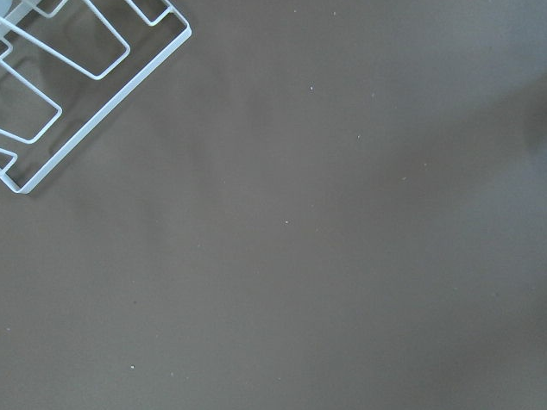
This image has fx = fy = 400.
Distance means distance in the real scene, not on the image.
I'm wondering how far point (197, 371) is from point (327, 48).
approximately 33.6 cm
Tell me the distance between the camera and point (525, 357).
approximately 38.6 cm
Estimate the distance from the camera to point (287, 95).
approximately 39.1 cm
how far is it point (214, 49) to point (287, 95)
approximately 8.4 cm
